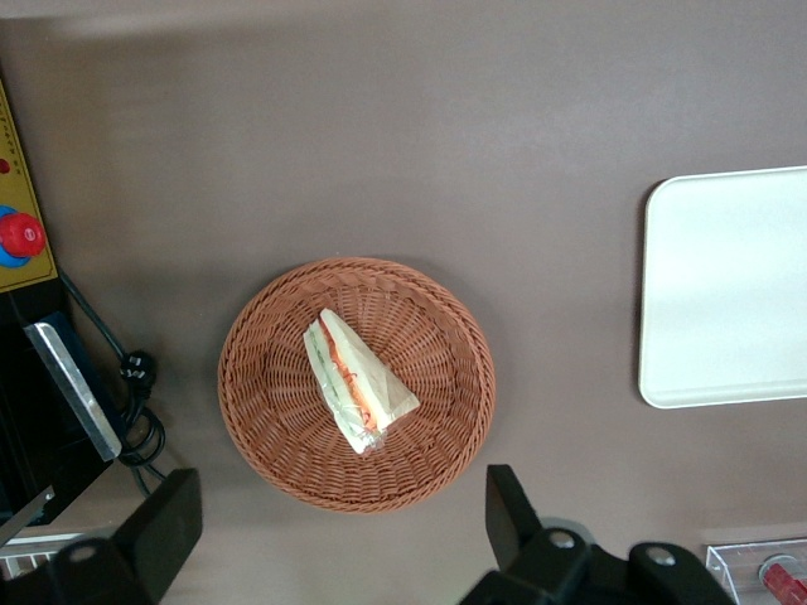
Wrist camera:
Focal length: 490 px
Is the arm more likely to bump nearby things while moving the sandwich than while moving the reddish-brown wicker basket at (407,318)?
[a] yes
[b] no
[b] no
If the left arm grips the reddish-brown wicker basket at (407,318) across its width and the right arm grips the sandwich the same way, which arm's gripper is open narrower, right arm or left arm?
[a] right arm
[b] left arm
[a] right arm
